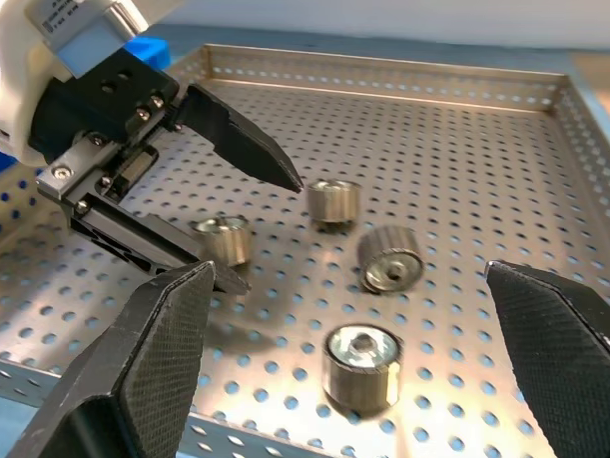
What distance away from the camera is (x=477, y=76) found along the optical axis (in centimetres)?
42.0

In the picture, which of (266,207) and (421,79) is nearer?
(266,207)

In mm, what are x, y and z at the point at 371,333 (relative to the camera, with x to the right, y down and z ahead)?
(31, 48, 183)

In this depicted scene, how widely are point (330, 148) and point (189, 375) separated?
290 mm

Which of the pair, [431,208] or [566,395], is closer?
[566,395]

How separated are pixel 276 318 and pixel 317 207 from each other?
8.5 centimetres

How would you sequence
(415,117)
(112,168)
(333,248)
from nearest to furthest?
(112,168) → (333,248) → (415,117)

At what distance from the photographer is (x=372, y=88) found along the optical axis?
0.445 m

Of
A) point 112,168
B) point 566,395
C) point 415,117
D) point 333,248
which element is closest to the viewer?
point 566,395

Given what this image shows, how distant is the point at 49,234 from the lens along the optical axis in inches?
10.31

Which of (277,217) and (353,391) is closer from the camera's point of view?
(353,391)

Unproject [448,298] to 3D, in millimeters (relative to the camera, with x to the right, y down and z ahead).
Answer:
(81, 39, 222)

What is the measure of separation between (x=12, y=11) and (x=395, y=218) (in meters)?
0.224

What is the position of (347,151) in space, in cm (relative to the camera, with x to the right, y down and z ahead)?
(3.7, -6.8, 34.4)

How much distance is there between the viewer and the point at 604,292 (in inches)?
9.05

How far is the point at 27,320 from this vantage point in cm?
21.1

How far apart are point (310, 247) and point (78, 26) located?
172 millimetres

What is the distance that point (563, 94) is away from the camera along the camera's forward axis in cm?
39.0

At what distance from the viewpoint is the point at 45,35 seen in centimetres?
12.2

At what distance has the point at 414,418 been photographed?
6.80 inches

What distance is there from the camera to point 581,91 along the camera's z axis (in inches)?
14.01

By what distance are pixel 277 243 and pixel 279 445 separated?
0.130 meters

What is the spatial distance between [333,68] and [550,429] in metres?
0.436
